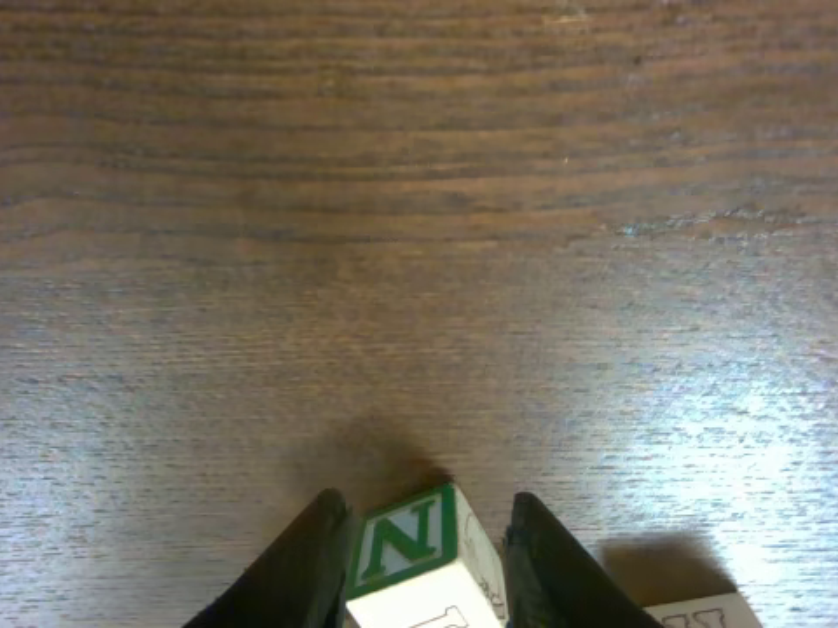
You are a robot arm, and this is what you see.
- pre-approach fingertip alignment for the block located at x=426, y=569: 0.1 cm right, 3.0 cm down
